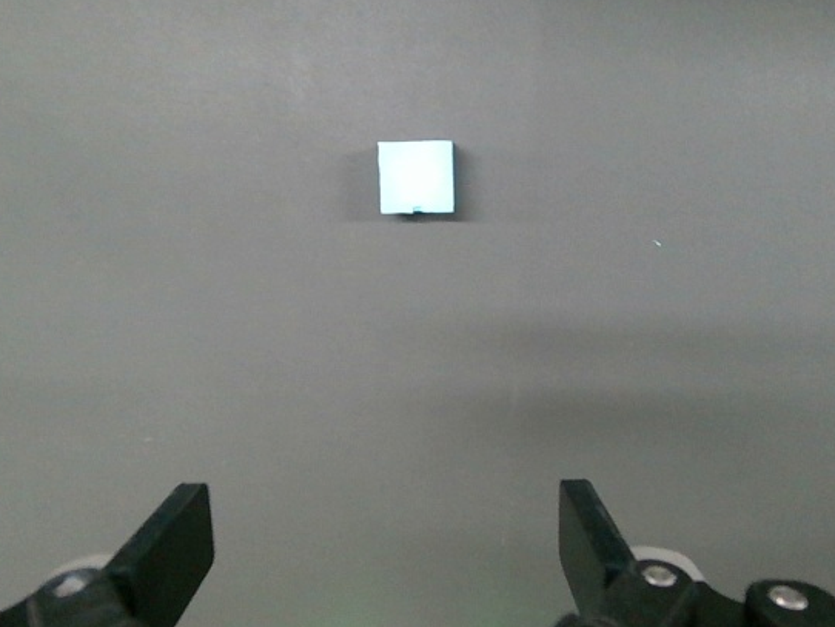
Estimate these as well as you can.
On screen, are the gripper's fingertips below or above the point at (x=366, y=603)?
Above.
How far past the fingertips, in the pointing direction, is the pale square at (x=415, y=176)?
381 millimeters.
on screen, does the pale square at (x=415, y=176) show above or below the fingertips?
Above.
